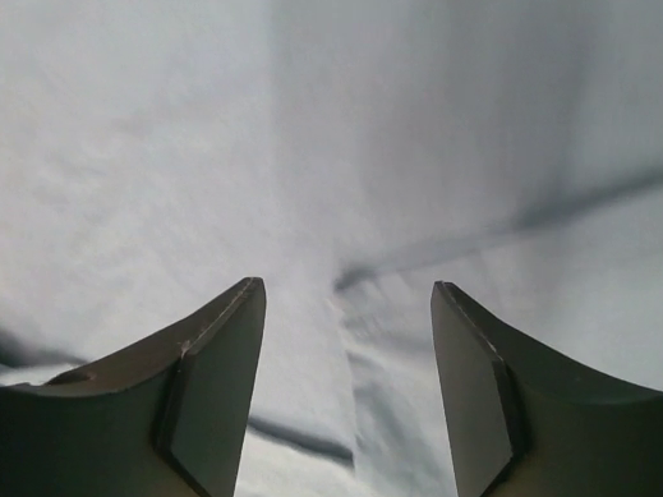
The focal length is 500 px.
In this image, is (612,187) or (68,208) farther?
(68,208)

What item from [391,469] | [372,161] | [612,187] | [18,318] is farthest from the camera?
[18,318]

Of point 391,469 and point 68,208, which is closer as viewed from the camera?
point 391,469

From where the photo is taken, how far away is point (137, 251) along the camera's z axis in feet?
0.98

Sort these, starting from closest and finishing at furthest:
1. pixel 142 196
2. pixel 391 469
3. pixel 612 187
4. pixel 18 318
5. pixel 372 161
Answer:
pixel 612 187 → pixel 372 161 → pixel 391 469 → pixel 142 196 → pixel 18 318

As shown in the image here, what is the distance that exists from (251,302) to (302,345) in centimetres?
13.3

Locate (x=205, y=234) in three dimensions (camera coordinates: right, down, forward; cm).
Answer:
(-6.6, -0.8, 26.5)

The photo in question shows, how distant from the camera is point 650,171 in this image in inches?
5.93

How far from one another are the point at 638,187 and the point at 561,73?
4.4cm

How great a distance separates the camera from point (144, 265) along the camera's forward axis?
0.30 meters

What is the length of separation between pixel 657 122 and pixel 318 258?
143 millimetres

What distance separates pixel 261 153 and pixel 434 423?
14.7 centimetres

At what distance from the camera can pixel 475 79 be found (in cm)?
16.8

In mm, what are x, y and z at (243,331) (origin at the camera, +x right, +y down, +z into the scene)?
(-21, 20, 121)

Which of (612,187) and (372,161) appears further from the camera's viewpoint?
(372,161)

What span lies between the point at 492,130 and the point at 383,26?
0.180 ft

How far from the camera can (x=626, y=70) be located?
144 millimetres

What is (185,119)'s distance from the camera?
0.24m

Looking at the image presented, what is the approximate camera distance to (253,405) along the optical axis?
29.6 cm

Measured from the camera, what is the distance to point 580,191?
0.16m

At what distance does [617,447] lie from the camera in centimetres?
5.0

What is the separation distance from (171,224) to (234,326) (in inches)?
7.04

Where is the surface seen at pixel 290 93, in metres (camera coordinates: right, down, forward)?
(-0.017, -0.065, 0.208)
